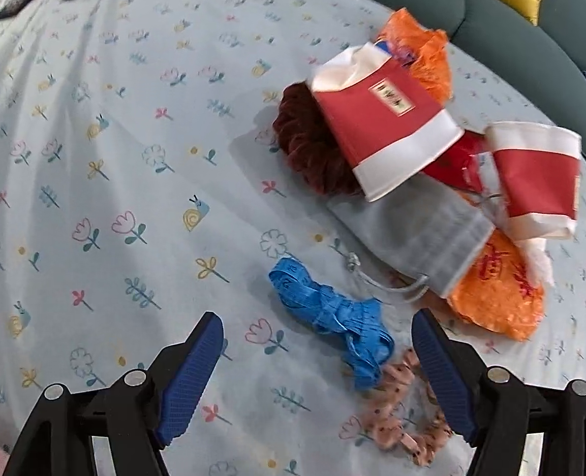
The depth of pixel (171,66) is 20.7 cm.
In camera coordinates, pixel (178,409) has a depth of 7.4 cm.
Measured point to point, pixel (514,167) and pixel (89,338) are 28.2 cm apart.
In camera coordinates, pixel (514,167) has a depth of 17.0 cm.
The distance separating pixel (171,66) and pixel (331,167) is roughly 15.4 cm.
